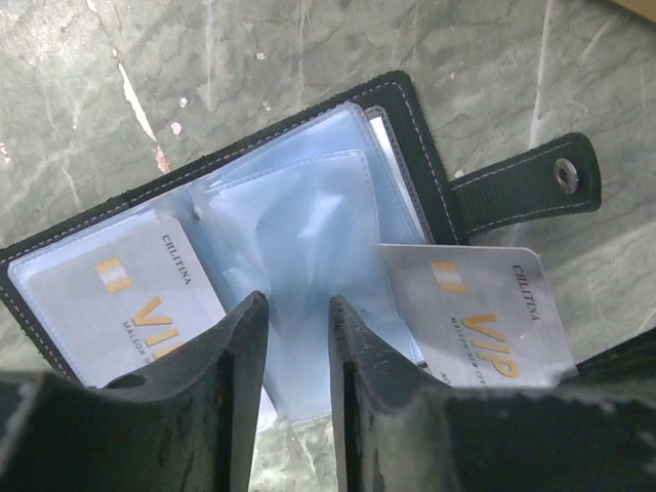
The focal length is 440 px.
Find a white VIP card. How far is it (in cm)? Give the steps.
Location: (125, 301)
Opposite edges: (52, 338), (200, 263)
Span in the image = √((200 - 52)² + (338 - 263)²) = 166 px
Physical span ≈ 5.8 cm
Depth = focal length · physical span / span in the image = 440 · 5.8 / 166 = 15.4 cm
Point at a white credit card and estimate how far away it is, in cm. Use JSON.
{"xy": [472, 289], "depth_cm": 12.3}
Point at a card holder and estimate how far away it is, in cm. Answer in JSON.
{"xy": [420, 215], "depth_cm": 15.2}
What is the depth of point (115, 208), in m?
0.153
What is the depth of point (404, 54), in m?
0.139
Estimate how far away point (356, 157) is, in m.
0.139
